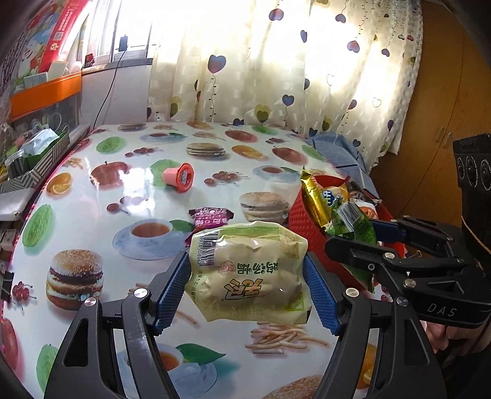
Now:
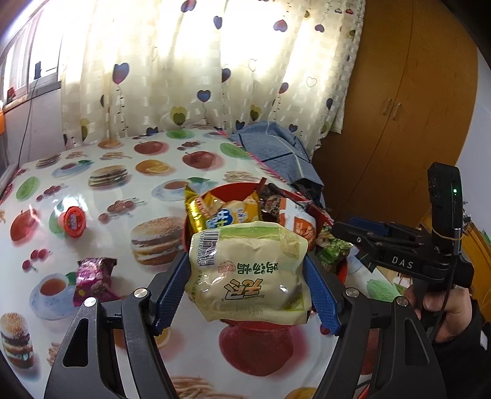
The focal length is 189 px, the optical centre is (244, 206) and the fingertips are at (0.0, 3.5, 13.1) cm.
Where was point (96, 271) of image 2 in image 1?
[221, 217]
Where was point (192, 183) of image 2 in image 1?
[285, 171]
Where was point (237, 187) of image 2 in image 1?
[329, 178]
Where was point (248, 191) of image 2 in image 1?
[338, 183]
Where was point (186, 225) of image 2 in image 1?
[301, 196]
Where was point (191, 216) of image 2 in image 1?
[306, 189]
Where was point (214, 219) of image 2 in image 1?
[321, 195]
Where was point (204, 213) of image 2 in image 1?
[318, 188]
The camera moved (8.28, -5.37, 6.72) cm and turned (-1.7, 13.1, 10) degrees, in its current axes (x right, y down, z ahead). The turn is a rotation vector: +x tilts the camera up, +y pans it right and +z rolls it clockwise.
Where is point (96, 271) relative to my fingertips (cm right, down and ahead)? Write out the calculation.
Match in image 1: (221, 217)
Lens distortion: too large to triangulate
Depth by eye ≈ 14.6 cm
Right of the camera ≈ -15.7 cm
Down from the camera ≈ 6.9 cm
From the fingertips = (right, down, depth) − fingertips = (-15.7, 6.9, 14.6) − (0.0, 3.5, 13.1) = (-15.7, 3.4, 1.5) cm
If I closed now, would that point be between the fingertips? no
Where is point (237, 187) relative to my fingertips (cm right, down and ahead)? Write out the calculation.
Match in image 1: (329, 178)
Lens distortion: too large to triangulate
Depth by eye ≈ 29.5 cm
Right of the camera = (x − centre x) × depth / focal length = (237 − 244) × 29.5 / 189 = -1.1 cm
Down from the camera = (y − centre y) × depth / focal length = (187 − 206) × 29.5 / 189 = -3.0 cm
From the fingertips = (right, down, depth) − fingertips = (-1.1, -3.0, 29.5) − (0.0, 3.5, 13.1) = (-1.1, -6.5, 16.4) cm
If I closed now, would that point be between the fingertips? no
